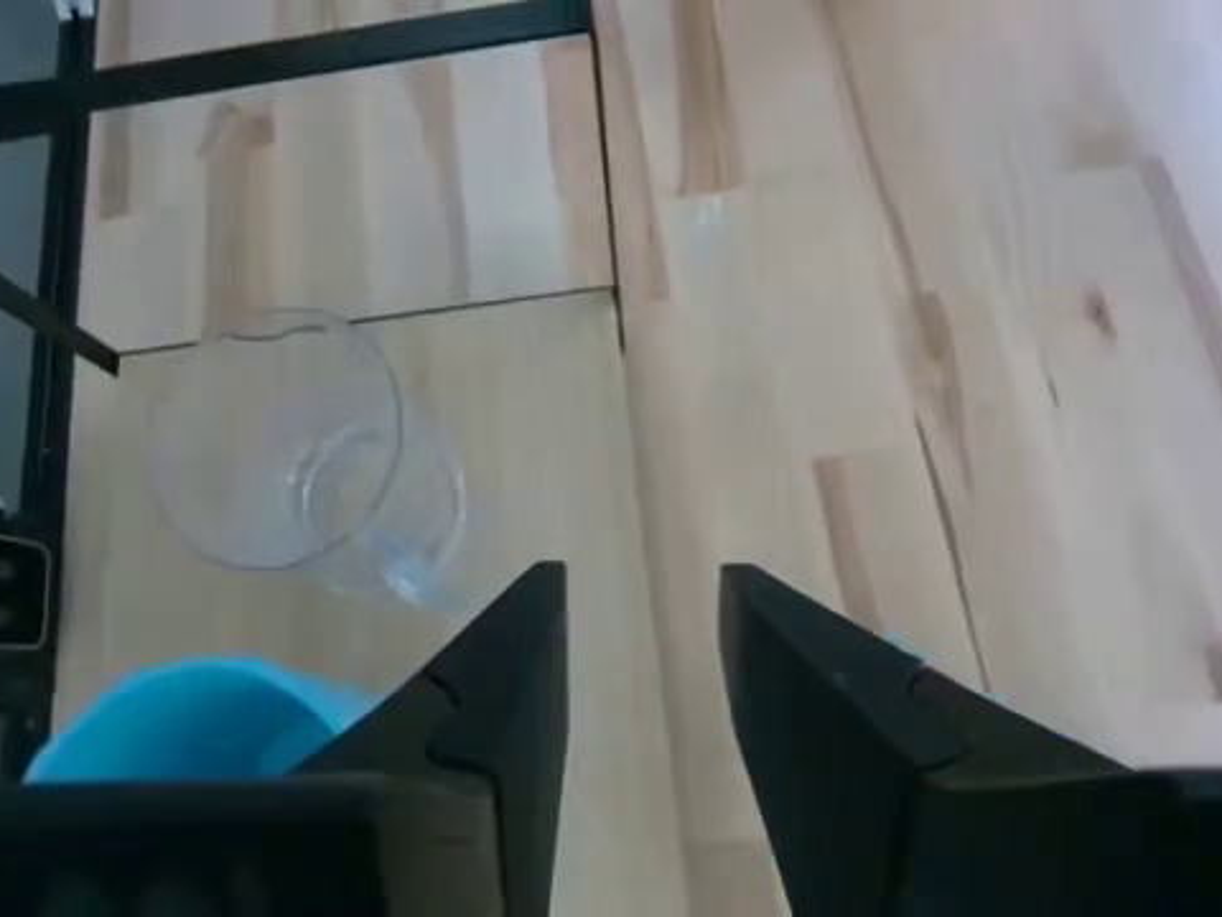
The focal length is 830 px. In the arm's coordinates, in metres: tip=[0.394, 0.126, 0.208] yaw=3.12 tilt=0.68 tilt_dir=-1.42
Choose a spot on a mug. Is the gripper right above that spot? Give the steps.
Mug: at (194, 727)
Spot straight below the gripper: (690, 681)
Error right in the picture: about -0.134 m
Error up in the picture: about -0.017 m
Picture right, in the arm's axes = (cos(yaw), sin(yaw)) = (cos(3.12), sin(3.12)) = (-1.000, 0.022)
Picture up, in the arm's axes = (-sin(yaw), cos(yaw)) = (-0.022, -1.000)
Move = error right * picture right + error up * picture up = -0.134 * (-1.000, 0.022) + (-0.017) * (-0.022, -1.000) = (0.134, 0.014) m
Goal = tip + move = (0.394, 0.126) + (0.134, 0.014) = (0.528, 0.140) m
Distance to move = sqrt(0.134^2 + 0.014^2) = 0.135 m
Lined up (within 0.02 m)? 0.135 >= 0.02, so no
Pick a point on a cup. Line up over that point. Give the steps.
Cup: at (311, 472)
Spot straight below the gripper: (690, 681)
Error right in the picture: about -0.136 m
Error up in the picture: about 0.073 m
Picture right, in the arm's axes = (cos(yaw), sin(yaw)) = (cos(3.12), sin(3.12)) = (-1.000, 0.022)
Picture up, in the arm's axes = (-sin(yaw), cos(yaw)) = (-0.022, -1.000)
Move = error right * picture right + error up * picture up = -0.136 * (-1.000, 0.022) + 0.073 * (-0.022, -1.000) = (0.134, -0.076) m
Goal = tip + move = (0.394, 0.126) + (0.134, -0.076) = (0.528, 0.050) m
Distance to move = sqrt(0.134^2 + (-0.076)^2) = 0.154 m
Already lined up (within 0.02 m)? 0.154 >= 0.02, so no
